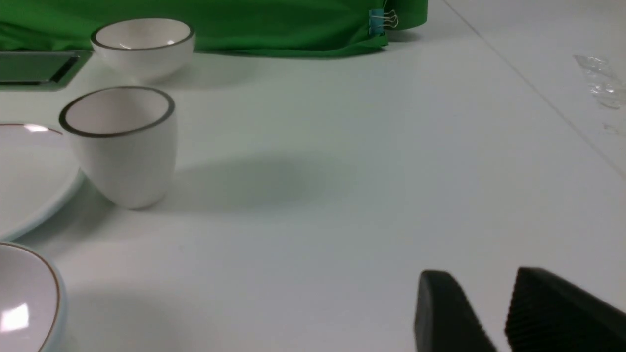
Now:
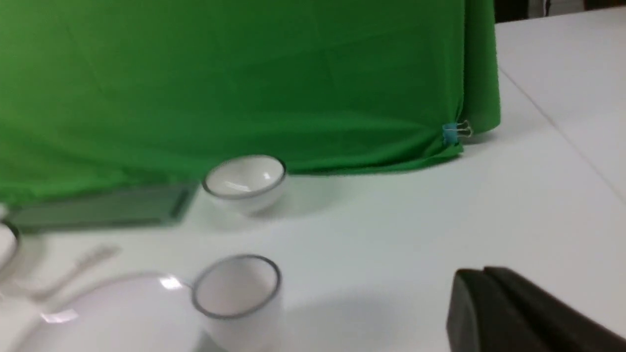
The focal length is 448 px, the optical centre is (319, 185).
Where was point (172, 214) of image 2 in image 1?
[55, 78]
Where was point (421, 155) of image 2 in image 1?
[345, 44]
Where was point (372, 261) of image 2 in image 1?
[284, 127]
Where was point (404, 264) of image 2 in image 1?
[317, 131]
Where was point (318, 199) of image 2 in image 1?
[230, 74]
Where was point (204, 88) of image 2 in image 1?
out of view
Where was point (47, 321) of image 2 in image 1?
out of view
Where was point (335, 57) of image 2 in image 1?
out of view
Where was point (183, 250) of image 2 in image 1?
hidden
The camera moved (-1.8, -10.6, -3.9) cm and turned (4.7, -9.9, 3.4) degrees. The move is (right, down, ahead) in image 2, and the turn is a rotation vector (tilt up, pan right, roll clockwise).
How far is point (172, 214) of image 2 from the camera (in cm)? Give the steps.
Match in image 1: (55, 78)
Lens distortion: small
With the camera's turn undone = (55, 78) rotated by (-4.7, 9.9, -3.4) degrees = (149, 135)
Parallax in y = 135 − 214 = -79 px
Pixels from centre = 135 − 185 = -50 px
Depth = (focal length × move down − pixels from centre × move ahead) / parallax = (448 × (-10.6) − (-50) × (-3.9)) / (-79) = (-4748.8 − 195) / (-79) = -4943.8 / (-79) = 62.6 cm
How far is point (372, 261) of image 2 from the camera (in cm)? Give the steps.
Match in image 1: (284, 127)
Lens distortion: small
With the camera's turn undone = (284, 127) rotated by (-4.7, 9.9, -3.4) degrees = (359, 164)
Parallax in y = 164 − 261 = -97 px
Pixels from centre = 164 − 185 = -21 px
Depth = (focal length × move down − pixels from centre × move ahead) / parallax = (448 × (-10.6) − (-21) × (-3.9)) / (-97) = (-4748.8 − 81.9) / (-97) = -4830.7 / (-97) = 49.8 cm
